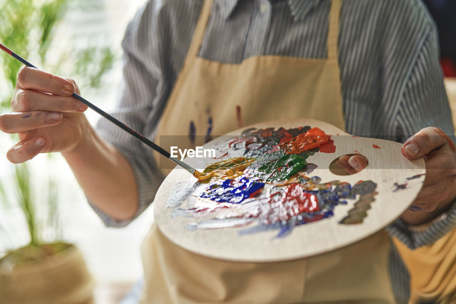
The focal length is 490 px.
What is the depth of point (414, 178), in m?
0.48
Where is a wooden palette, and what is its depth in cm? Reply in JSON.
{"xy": [302, 235], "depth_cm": 43.5}
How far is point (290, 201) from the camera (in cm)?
48.8
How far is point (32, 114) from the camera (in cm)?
54.2
